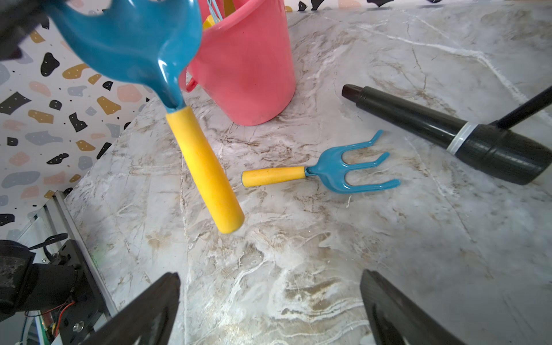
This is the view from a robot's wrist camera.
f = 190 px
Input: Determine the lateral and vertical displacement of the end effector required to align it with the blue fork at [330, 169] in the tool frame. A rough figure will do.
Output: 0.08m right, 0.03m down
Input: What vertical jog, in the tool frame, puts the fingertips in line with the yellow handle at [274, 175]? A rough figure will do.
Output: 0.05m down
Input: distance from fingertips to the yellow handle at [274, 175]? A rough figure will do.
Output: 0.21m
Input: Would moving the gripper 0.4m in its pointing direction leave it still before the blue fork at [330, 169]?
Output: nope
